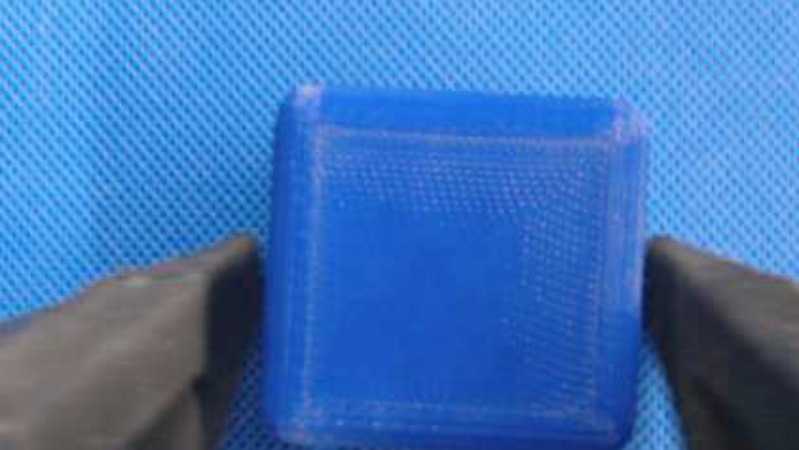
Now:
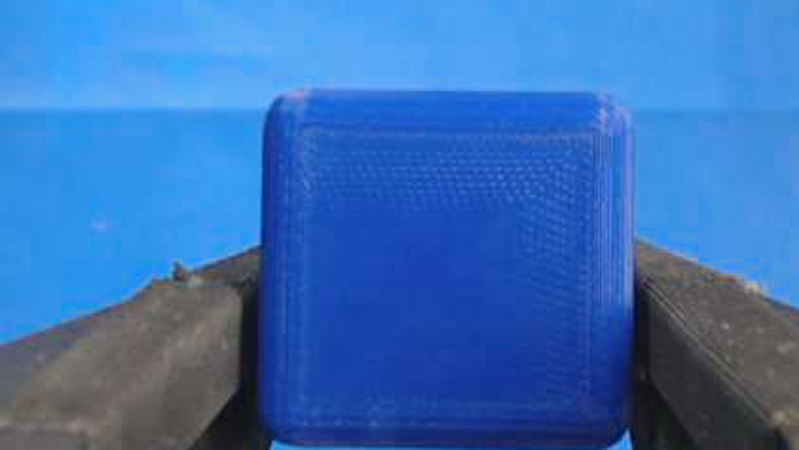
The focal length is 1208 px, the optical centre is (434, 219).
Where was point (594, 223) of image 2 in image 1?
moved
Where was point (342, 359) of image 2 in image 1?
moved
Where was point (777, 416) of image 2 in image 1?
on the gripper
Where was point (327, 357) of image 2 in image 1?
moved
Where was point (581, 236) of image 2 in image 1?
moved
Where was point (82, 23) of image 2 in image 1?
out of view
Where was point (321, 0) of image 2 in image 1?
out of view
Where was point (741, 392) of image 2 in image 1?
on the gripper
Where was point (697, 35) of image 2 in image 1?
out of view
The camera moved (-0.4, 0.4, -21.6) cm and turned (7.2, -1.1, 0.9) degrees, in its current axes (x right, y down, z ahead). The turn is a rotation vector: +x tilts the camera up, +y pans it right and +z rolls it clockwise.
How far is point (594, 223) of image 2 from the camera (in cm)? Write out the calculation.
Same point in image 1: it moved, so can't triangulate
Depth by eye ≈ 13.6 cm
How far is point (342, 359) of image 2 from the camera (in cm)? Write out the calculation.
Same point in image 1: it moved, so can't triangulate
Depth by eye ≈ 13.4 cm
